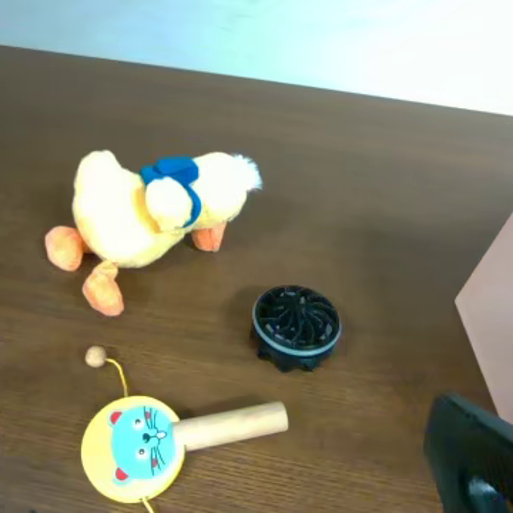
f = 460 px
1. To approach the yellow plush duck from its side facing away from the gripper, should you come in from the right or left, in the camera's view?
left
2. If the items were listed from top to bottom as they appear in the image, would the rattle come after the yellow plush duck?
yes
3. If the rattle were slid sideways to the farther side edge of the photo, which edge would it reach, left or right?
right
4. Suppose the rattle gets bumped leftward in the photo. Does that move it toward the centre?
no
